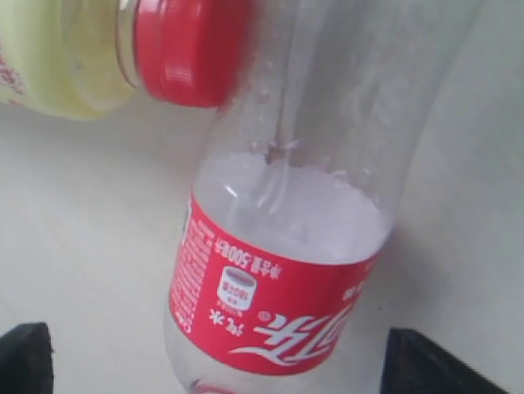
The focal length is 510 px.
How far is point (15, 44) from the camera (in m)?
0.133
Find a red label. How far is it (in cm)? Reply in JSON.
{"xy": [265, 312], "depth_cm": 14.1}
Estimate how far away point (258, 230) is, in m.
0.131
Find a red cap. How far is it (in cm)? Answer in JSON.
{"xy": [191, 42], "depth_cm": 12.9}
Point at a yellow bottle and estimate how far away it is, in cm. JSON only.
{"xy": [59, 57], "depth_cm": 13.5}
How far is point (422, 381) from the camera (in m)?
0.100
